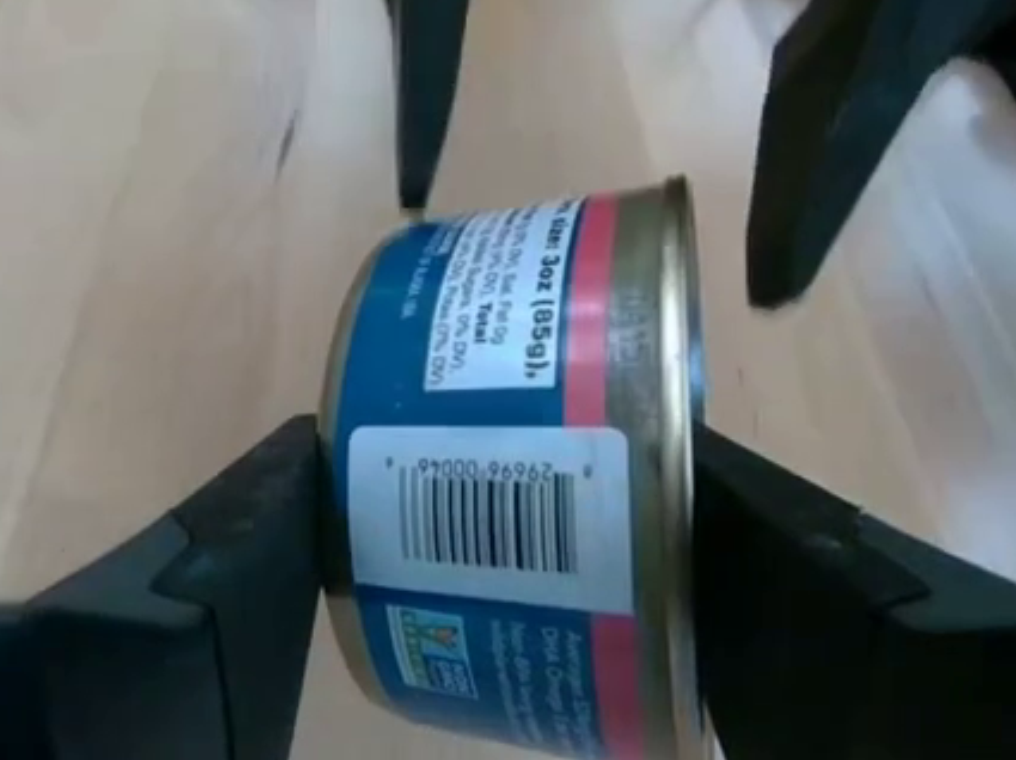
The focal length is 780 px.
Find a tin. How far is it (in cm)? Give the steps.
Position in the image: (512, 388)
Endpoints: (331, 476), (690, 469)
Span in the image = √((690 - 331)² + (476 - 469)²) = 359 px
Physical span ≈ 4.0 cm
Distance = focal length × physical span / span in the image = 780 × 4.0 / 359 = 8.7 cm
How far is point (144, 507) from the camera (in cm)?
16.6
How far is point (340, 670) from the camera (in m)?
0.164
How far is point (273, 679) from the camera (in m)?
0.078
